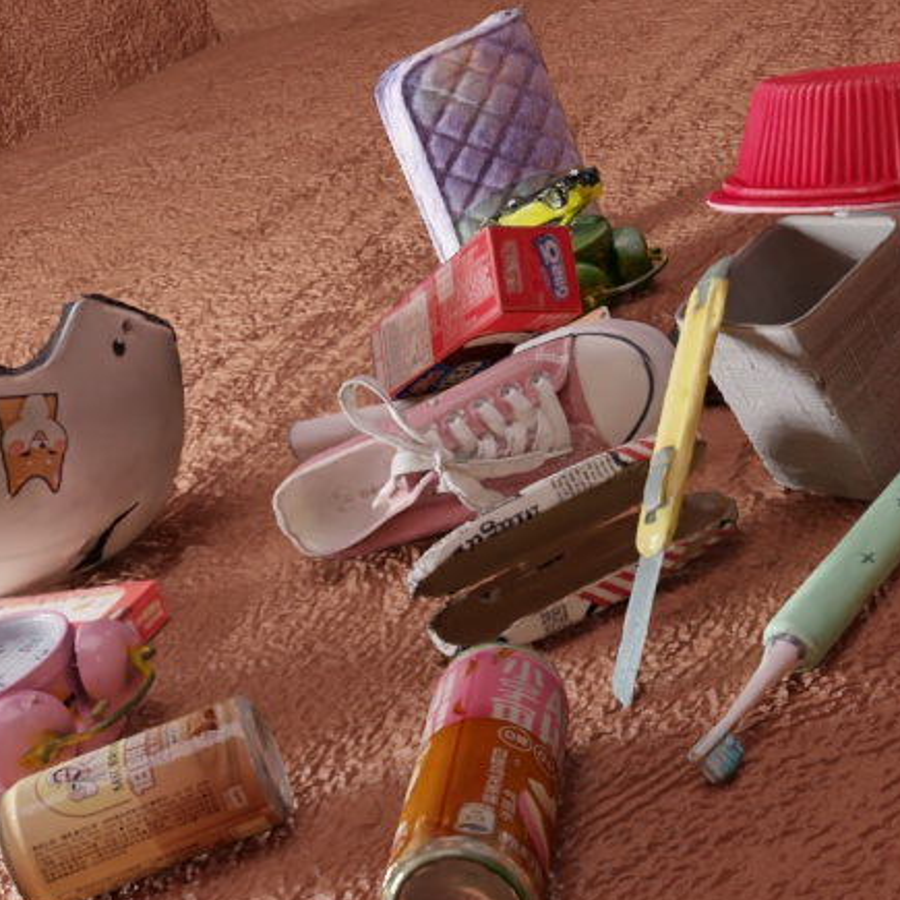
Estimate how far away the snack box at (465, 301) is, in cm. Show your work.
Opposite edges: (373, 342), (574, 255)
Actual size ≈ 13.5 cm
Size in the image = √((574 - 373)² + (342 - 255)²) = 219 px
Focal length ≈ 1900 px
Depth = focal length × actual size / size in the image = 1900 × 13.5 / 219 = 117.1 cm
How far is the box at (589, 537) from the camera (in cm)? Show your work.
Opposite edges: (436, 652), (721, 492)
Actual size ≈ 15.7 cm
Size in the image = √((721 - 436)² + (652 - 492)²) = 327 px
Depth = focal length × actual size / size in the image = 1900 × 15.7 / 327 = 91.2 cm
